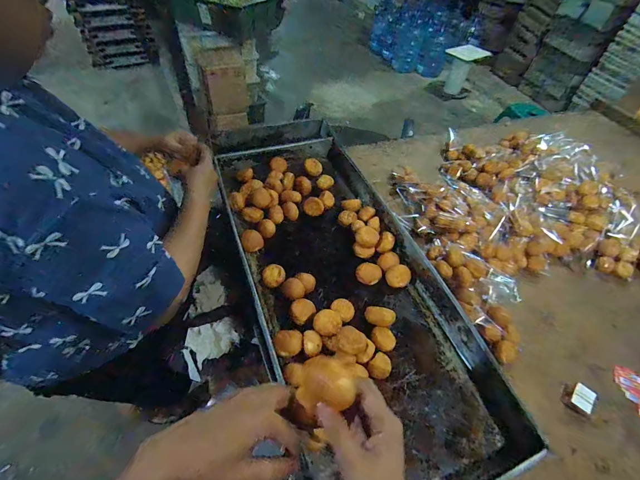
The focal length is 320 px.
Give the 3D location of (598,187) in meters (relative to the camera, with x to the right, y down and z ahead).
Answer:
(0.887, -0.166, 1.008)

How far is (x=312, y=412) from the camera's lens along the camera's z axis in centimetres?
33.0

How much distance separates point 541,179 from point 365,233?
0.732 meters

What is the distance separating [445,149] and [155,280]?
1166 millimetres

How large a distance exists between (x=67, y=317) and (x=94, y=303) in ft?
0.547

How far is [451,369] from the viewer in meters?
0.602

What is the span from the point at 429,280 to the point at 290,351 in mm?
327

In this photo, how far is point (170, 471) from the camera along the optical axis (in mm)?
282

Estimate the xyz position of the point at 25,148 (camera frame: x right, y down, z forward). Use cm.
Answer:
(-45.7, -14.2, 49.3)

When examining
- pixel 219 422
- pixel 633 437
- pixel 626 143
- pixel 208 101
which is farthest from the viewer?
pixel 208 101

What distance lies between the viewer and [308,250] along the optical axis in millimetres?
786

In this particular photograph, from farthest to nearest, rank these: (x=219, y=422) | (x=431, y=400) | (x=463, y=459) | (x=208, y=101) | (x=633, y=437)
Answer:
(x=208, y=101) → (x=633, y=437) → (x=431, y=400) → (x=463, y=459) → (x=219, y=422)

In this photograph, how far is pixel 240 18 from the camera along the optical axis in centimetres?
185.9

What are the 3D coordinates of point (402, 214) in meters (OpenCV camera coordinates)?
(0.262, -0.082, 1.004)

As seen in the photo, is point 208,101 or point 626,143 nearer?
point 626,143

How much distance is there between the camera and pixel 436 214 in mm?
976

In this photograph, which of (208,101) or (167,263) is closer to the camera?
(167,263)

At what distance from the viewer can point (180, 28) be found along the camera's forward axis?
69.87 inches

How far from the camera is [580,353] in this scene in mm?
756

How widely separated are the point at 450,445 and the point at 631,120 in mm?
1943

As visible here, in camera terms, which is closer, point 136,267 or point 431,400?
point 136,267

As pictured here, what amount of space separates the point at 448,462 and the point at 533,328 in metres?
0.472

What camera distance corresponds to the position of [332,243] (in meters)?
0.789
